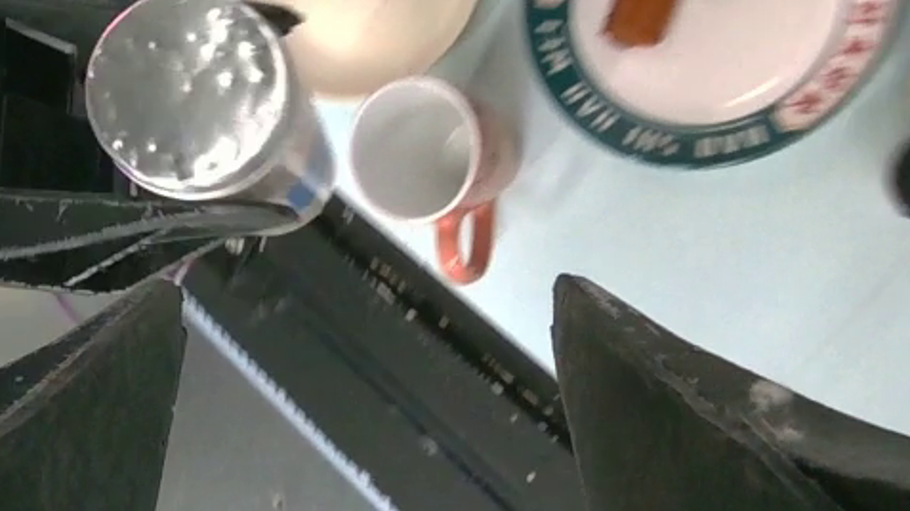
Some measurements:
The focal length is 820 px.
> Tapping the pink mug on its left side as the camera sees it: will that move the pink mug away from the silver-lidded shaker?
Yes
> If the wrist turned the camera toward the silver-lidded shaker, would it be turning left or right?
Left
